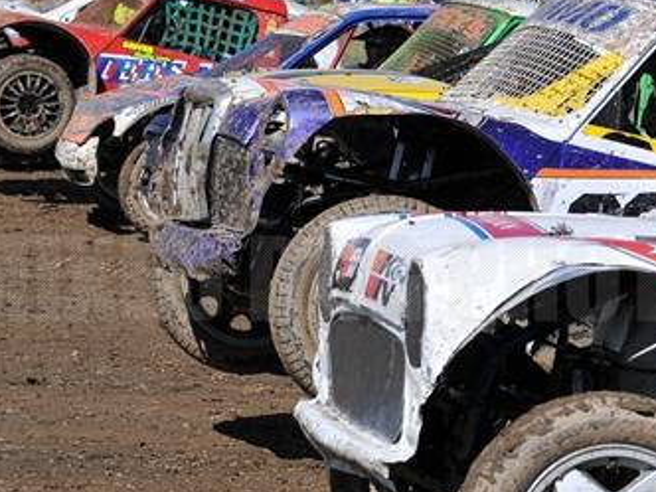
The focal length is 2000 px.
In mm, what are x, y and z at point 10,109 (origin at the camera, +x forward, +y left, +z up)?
(18573, 2889, 1244)

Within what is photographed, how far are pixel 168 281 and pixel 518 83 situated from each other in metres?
1.93

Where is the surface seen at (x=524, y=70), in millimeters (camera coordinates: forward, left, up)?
(9652, -948, 850)

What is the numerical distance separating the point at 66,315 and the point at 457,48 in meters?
2.69

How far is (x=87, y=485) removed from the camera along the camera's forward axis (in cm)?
760

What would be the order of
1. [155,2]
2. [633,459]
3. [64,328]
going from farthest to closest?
[155,2] → [64,328] → [633,459]

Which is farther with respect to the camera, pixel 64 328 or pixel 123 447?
pixel 64 328

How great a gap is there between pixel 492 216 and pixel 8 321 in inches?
232

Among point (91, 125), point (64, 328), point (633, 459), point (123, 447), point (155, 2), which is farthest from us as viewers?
point (155, 2)

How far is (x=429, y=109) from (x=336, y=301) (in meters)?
2.89

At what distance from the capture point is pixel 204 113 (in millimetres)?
9517

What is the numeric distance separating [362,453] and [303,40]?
9.56 meters

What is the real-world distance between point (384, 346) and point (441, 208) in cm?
329

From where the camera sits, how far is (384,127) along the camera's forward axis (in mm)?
9028

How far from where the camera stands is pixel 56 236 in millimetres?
15207

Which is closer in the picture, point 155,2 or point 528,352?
point 528,352

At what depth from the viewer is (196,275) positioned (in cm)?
845

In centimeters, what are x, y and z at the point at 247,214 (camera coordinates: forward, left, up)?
(851, 34, 13)

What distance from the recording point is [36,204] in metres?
17.2

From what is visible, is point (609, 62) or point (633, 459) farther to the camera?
point (609, 62)

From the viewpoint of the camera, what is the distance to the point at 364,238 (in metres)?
6.01

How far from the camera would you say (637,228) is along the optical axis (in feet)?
18.6

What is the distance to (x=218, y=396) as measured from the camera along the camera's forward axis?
9.48 metres
